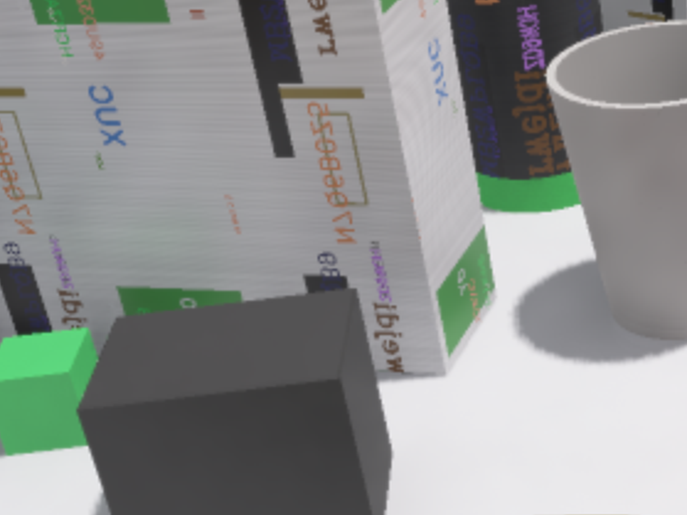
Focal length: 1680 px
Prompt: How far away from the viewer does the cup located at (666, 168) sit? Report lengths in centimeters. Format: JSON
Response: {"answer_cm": 52.3}

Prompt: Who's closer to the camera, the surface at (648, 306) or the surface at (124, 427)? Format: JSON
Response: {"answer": "surface at (124, 427)"}

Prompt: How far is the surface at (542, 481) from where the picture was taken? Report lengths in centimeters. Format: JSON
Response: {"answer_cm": 50.4}

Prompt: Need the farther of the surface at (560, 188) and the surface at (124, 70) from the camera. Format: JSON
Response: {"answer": "surface at (560, 188)"}

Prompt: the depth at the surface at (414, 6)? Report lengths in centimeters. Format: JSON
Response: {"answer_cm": 53.9}

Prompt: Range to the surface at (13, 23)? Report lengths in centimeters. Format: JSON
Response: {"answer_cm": 57.0}

